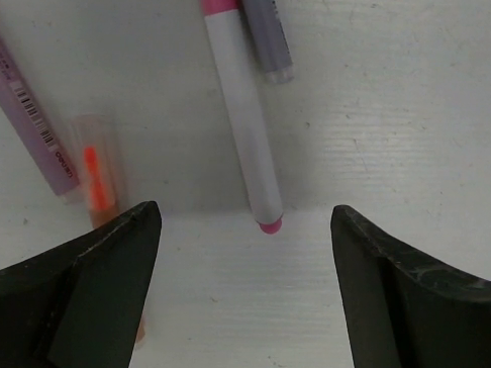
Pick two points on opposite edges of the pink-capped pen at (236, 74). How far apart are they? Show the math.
Real span ≈ 1.3 cm
Edge pixels: (220, 79), (253, 71)
Span in pixels = sqrt((253 - 220)^2 + (79 - 71)^2) = 34 px
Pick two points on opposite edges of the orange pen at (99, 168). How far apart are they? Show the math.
Real span ≈ 1.4 cm
Edge pixels: (79, 173), (113, 166)
Span in pixels = sqrt((113 - 79)^2 + (173 - 166)^2) = 35 px
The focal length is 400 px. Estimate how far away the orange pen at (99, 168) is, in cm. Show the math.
Depth = focal length * real span / span in pixels = 400 * 1.4 / 35 = 16.0 cm
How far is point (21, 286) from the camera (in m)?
0.07
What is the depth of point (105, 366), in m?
0.10
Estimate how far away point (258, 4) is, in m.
0.14
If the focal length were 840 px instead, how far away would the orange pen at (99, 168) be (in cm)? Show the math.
Depth = focal length * real span / span in pixels = 840 * 1.4 / 35 = 33.6 cm
